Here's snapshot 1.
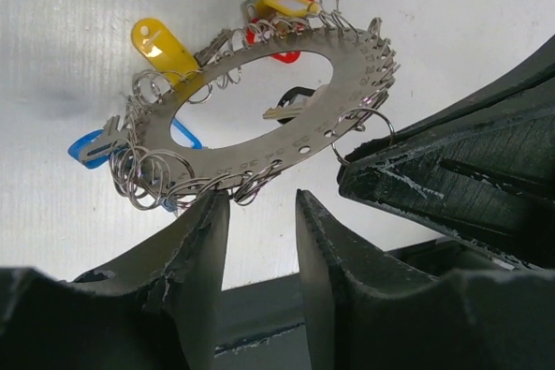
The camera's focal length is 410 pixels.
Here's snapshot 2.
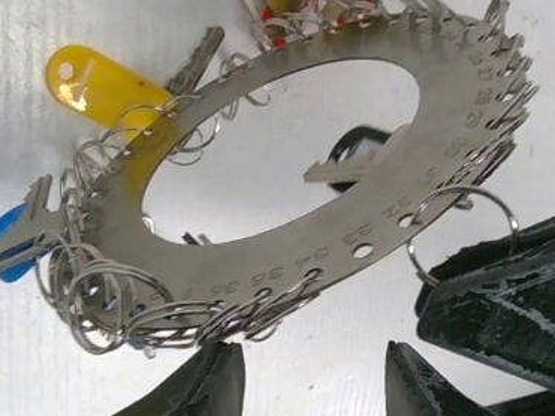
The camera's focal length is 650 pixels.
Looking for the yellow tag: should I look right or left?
left
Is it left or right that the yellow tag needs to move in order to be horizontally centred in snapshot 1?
right
